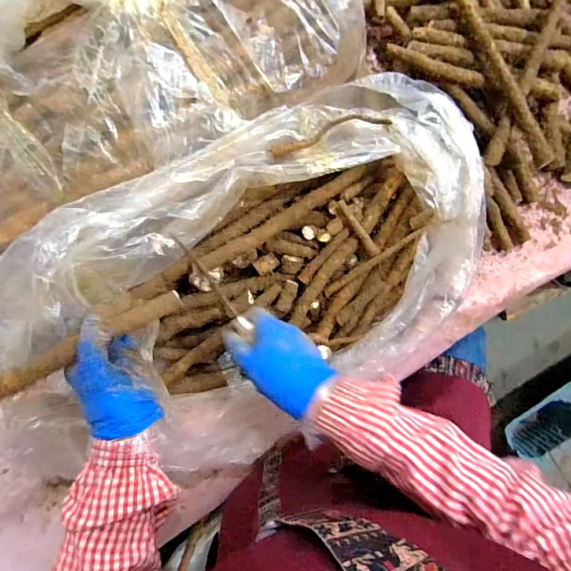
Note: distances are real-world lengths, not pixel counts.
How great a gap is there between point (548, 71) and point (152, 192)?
1.806ft

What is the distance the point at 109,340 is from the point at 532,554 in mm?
381

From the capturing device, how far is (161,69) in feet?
1.479

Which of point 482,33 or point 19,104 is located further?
point 482,33

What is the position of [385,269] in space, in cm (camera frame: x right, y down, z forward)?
(12.5, -1.9, 47.5)

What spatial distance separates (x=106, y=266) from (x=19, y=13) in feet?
0.833

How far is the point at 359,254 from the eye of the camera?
1.614 ft

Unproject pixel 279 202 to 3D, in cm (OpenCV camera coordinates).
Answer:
(-0.7, -10.4, 48.9)

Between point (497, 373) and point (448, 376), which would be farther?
point (497, 373)

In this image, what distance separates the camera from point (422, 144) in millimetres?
435

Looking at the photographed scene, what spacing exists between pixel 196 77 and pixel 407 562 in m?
0.507

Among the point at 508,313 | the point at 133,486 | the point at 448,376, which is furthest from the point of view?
the point at 508,313

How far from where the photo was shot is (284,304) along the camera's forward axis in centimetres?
50.0

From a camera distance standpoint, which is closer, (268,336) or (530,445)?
(268,336)

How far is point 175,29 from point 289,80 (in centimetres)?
13.6

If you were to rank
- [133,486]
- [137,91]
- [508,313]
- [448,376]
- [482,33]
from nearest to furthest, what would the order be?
[133,486]
[137,91]
[482,33]
[448,376]
[508,313]

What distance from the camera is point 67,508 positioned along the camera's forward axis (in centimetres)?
33.1

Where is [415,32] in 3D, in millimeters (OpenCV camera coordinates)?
(179, -345, 540)

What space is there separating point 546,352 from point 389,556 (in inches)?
53.62

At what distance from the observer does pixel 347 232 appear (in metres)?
0.479

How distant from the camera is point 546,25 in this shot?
1.677 ft

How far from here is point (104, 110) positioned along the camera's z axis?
454mm

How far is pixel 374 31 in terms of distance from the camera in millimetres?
606
